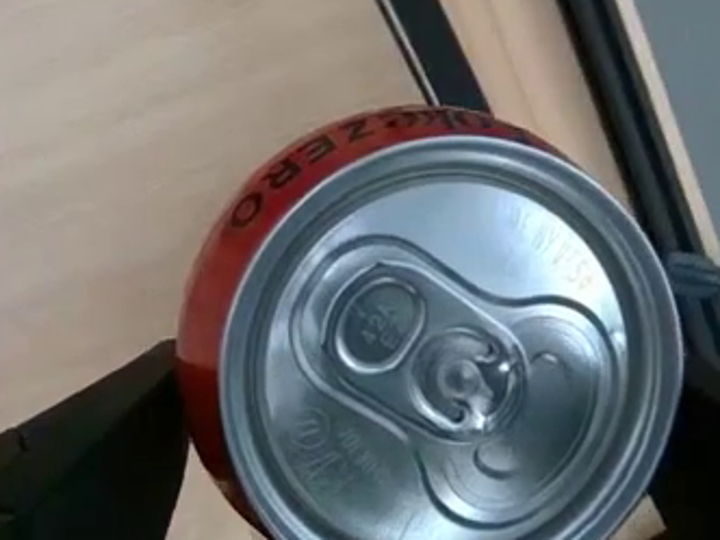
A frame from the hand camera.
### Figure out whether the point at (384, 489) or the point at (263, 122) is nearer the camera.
the point at (384, 489)

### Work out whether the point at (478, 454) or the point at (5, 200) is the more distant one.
the point at (5, 200)

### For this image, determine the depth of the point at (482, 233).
roughly 3.2 inches

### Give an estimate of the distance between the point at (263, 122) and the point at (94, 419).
roughly 5.1 inches

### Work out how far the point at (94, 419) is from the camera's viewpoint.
roughly 3.1 inches

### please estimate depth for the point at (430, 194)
roughly 3.2 inches

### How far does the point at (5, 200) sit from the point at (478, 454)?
roughly 6.0 inches

